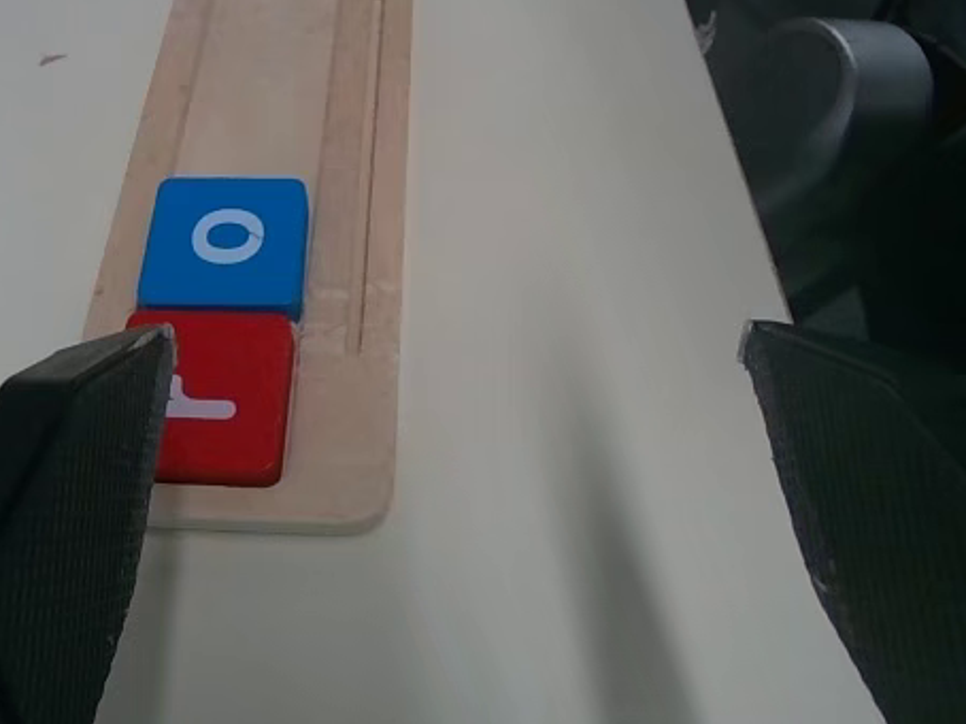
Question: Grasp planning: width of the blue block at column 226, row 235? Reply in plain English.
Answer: I'd say 3.0 cm.

